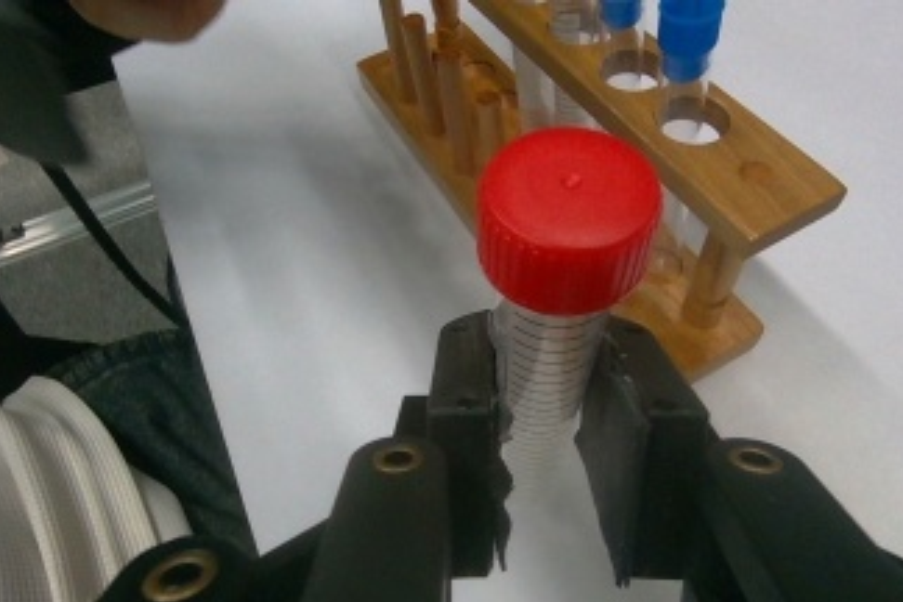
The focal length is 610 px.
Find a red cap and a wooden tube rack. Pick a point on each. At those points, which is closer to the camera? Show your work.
Red cap: pixel (569, 196), depth ≈ 5.7 cm
Wooden tube rack: pixel (751, 185), depth ≈ 16.8 cm
Depths: 5.7 < 16.8
Closer to the camera: red cap
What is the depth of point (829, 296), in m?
0.25
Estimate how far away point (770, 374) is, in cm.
23.0
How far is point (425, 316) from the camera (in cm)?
25.6
